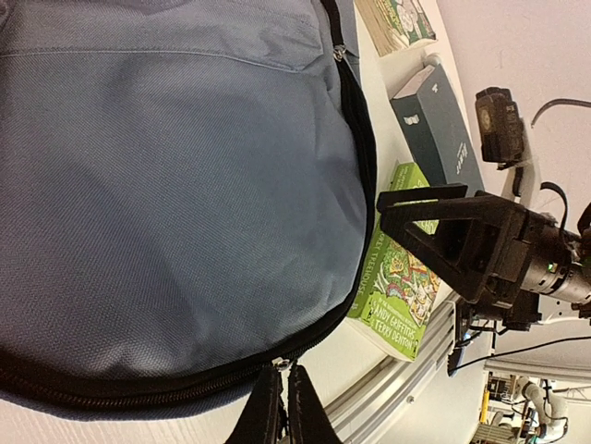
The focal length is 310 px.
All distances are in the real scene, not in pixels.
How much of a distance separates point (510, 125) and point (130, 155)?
0.240 meters

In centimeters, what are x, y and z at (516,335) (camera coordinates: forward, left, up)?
(62.6, -59.4, -30.8)

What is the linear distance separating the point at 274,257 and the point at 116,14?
16.8 centimetres

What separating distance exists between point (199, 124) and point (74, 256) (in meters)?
0.099

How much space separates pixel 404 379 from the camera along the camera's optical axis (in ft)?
1.121

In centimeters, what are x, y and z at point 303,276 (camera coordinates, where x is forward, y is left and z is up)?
(18.2, -0.9, -3.5)

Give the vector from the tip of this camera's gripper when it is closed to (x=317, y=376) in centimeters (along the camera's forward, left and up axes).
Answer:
(16.6, -2.6, -9.2)

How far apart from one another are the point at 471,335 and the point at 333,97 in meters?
0.528

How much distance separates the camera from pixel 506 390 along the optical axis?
1706mm

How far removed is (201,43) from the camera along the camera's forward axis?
17.3cm

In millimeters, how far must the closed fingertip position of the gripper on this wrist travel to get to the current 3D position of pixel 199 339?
58

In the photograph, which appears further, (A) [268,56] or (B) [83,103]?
(A) [268,56]

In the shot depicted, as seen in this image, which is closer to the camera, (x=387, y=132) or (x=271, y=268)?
(x=271, y=268)

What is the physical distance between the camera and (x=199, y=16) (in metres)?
0.164

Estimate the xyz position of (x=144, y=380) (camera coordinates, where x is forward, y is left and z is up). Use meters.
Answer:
(0.109, 0.059, -0.068)

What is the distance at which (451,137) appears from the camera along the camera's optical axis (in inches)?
15.80

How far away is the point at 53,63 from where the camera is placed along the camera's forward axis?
0.117m

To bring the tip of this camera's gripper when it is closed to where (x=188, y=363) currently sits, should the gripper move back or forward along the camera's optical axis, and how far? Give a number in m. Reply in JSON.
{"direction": "forward", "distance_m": 0.031}

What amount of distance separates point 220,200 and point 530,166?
21.6cm

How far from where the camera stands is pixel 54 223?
0.358 feet

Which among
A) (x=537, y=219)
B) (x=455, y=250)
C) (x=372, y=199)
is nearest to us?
(x=537, y=219)

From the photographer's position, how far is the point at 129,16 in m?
0.138

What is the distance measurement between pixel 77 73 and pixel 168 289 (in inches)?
4.76

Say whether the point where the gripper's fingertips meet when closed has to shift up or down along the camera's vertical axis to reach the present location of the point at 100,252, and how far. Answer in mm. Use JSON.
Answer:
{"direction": "up", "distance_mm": 36}

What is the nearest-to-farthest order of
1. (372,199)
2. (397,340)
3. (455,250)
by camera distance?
1. (455,250)
2. (372,199)
3. (397,340)

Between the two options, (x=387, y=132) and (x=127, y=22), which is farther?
(x=387, y=132)

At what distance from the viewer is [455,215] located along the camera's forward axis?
169mm
